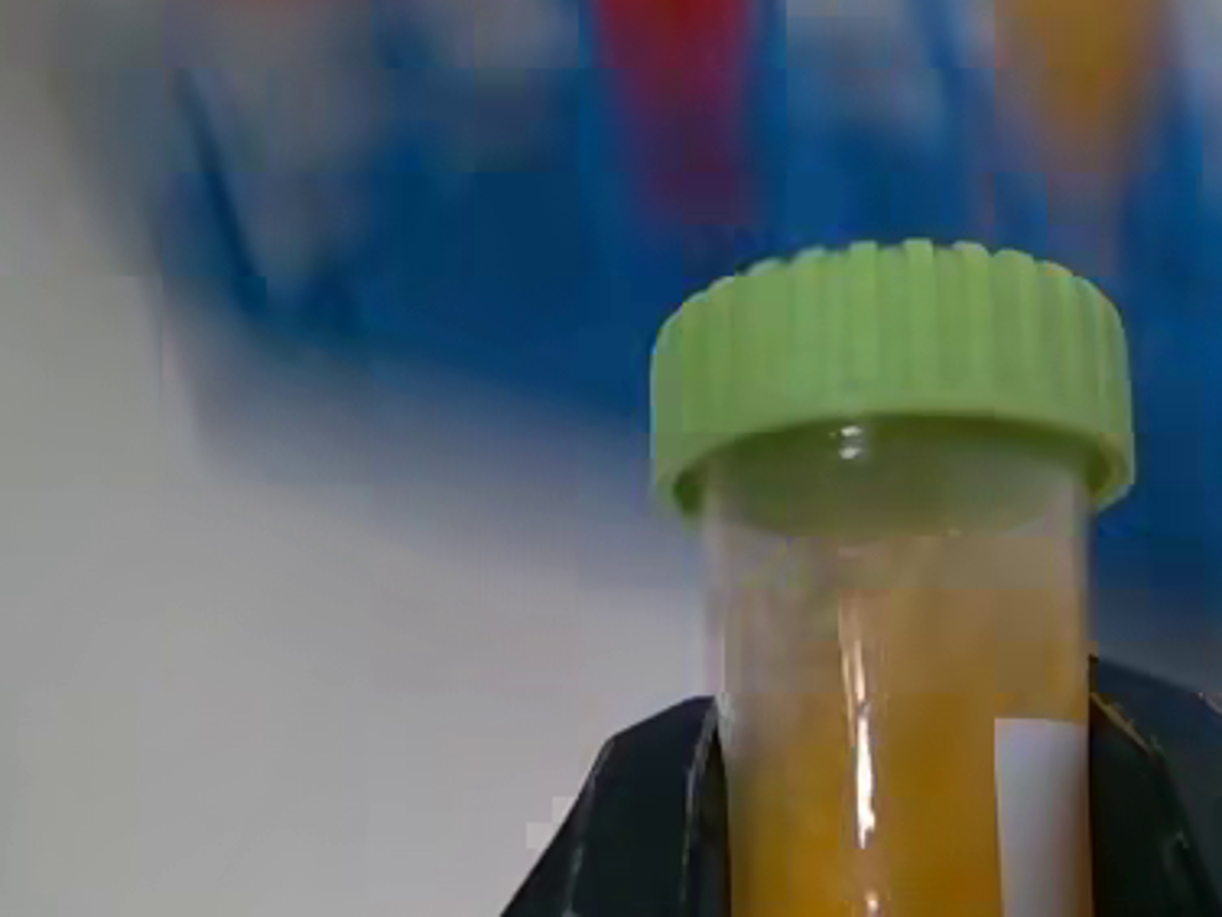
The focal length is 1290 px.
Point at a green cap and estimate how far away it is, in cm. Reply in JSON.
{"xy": [921, 330], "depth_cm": 7.7}
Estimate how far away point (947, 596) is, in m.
0.079
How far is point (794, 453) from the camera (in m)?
0.081
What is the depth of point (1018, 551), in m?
0.081
